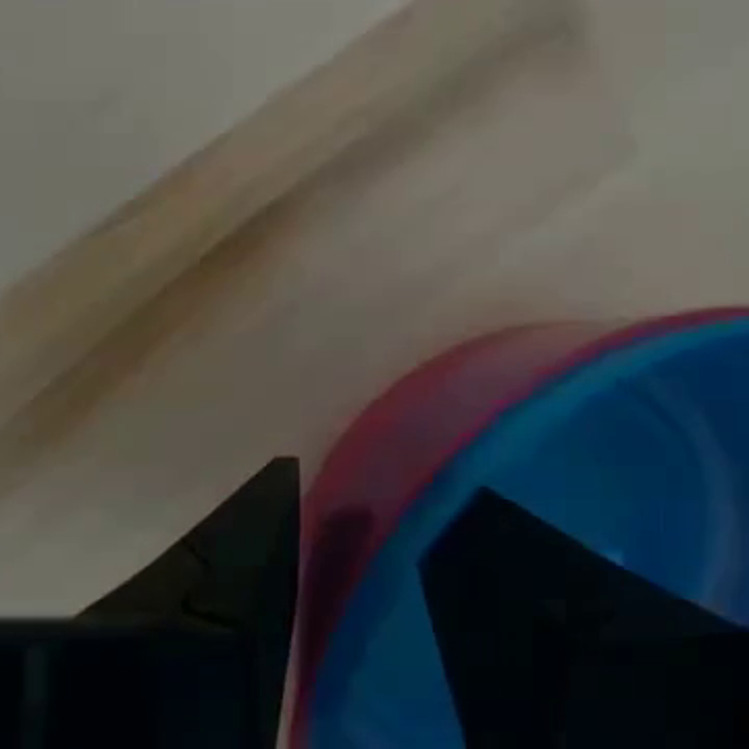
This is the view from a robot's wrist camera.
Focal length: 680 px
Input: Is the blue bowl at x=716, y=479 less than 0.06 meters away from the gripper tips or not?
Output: No
